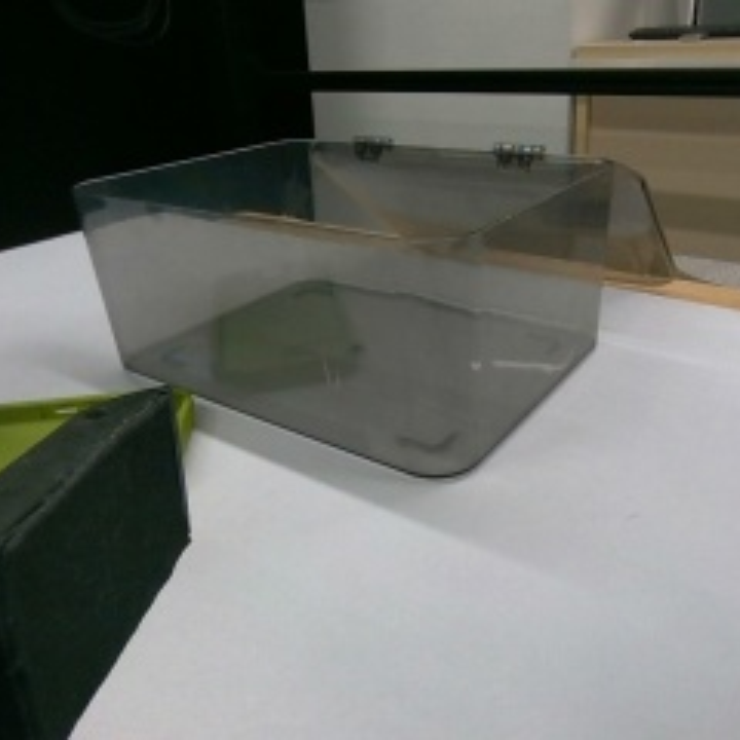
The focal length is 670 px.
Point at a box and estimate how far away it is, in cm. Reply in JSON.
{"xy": [353, 285], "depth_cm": 24.1}
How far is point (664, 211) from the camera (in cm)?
142.3
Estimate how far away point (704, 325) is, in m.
0.387
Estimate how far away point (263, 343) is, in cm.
28.3
